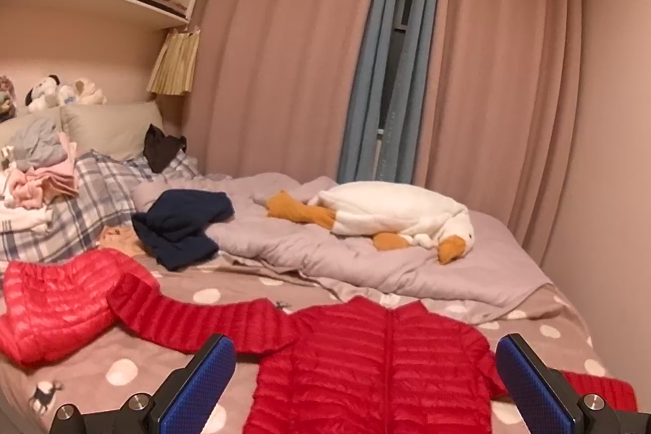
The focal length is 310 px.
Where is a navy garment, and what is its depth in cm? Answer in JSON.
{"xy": [172, 227], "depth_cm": 81.2}
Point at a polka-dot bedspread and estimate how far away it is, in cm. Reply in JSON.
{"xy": [119, 366], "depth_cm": 39.4}
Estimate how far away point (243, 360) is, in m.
0.514
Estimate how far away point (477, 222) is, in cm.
138.7
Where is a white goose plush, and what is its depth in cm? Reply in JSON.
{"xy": [400, 216], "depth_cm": 101.3}
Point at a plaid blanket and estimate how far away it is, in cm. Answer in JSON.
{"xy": [102, 202], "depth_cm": 78.1}
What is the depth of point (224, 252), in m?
0.883
